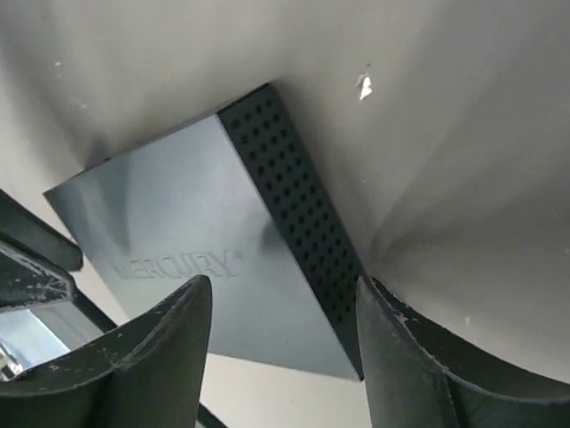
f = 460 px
How far is it from the surface at [20, 0] over to the surface at [26, 269]?

Straight line: 11.7 centimeters.

How far is it from the surface at [178, 320] over to the surface at [476, 381]?

Straight line: 6.3 centimeters.

How far is it from the surface at [253, 414] over to the surface at [221, 204]?

Straight line: 19.9 centimeters.

Give the depth of the surface at [392, 164] relative to the camera.

Approximately 12.9 centimeters.

Compare the depth of the surface at [253, 414] and the surface at [26, 269]. Which is farther?

I'd go with the surface at [253, 414].

Is it more than 24 centimeters from the camera to the surface at [178, 320]?

No

